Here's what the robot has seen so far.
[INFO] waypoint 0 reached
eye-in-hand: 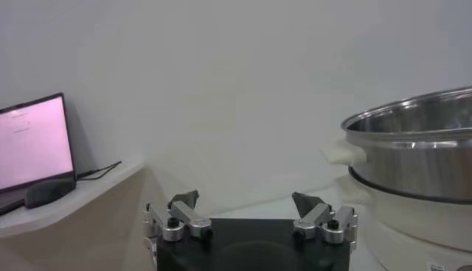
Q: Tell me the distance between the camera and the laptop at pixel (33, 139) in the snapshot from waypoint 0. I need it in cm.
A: 67.3
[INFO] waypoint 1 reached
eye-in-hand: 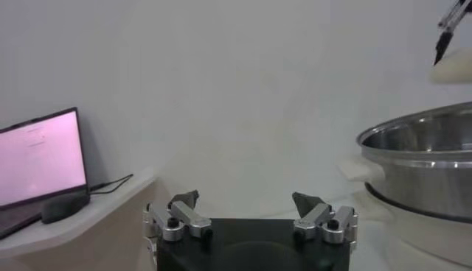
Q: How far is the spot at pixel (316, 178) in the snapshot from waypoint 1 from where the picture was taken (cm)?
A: 66.6
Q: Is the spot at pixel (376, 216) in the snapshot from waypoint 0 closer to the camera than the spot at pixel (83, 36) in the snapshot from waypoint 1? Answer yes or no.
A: yes
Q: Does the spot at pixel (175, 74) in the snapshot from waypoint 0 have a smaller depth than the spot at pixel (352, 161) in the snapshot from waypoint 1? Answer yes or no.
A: no
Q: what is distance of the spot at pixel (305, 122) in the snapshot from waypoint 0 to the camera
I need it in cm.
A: 65.1
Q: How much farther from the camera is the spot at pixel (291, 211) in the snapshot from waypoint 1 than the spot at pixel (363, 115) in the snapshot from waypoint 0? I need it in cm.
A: 24.7
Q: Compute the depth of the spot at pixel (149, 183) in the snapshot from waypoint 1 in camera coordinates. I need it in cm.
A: 65.5
